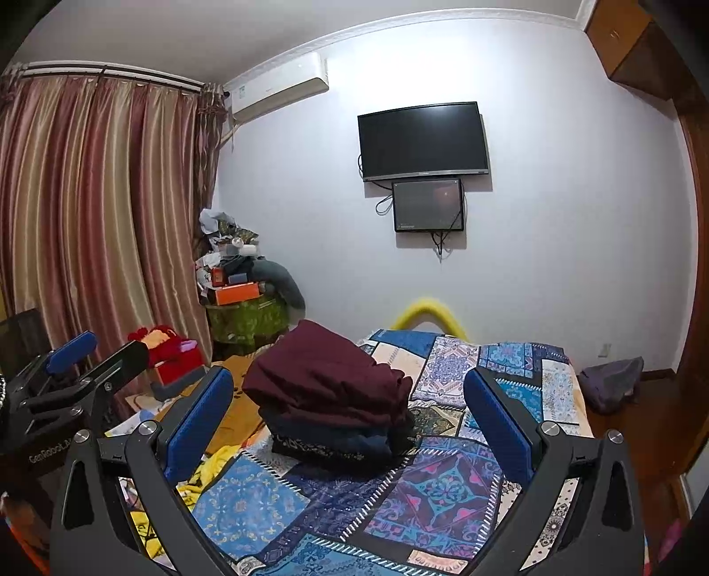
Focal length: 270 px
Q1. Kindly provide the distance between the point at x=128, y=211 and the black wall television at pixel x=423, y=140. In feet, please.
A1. 6.1

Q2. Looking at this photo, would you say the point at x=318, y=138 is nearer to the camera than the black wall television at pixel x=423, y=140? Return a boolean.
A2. false

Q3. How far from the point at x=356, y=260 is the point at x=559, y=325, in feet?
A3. 4.5

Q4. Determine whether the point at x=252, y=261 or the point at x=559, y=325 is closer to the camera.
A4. point at x=559, y=325

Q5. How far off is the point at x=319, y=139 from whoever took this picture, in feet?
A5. 5.3

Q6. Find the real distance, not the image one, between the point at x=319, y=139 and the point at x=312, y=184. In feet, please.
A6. 1.1

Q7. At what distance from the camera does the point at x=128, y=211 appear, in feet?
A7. 4.2

